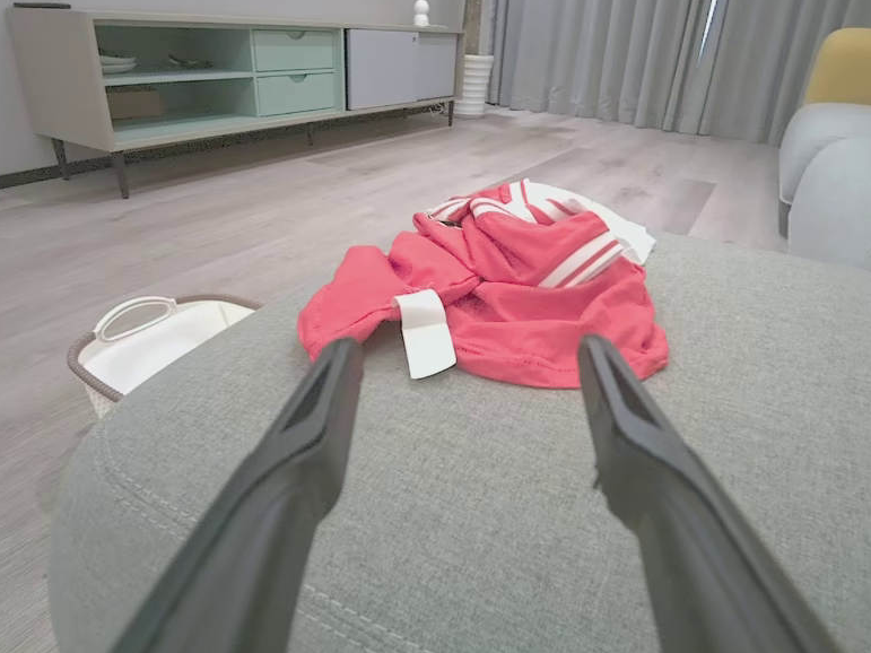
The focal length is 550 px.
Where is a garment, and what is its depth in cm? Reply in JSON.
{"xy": [519, 249], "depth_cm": 34.5}
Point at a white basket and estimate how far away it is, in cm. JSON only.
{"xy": [118, 356], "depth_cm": 71.1}
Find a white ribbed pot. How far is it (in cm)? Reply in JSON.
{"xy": [479, 62], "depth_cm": 324.9}
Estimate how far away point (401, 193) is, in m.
1.88
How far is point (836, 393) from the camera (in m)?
0.28
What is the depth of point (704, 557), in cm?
6.3
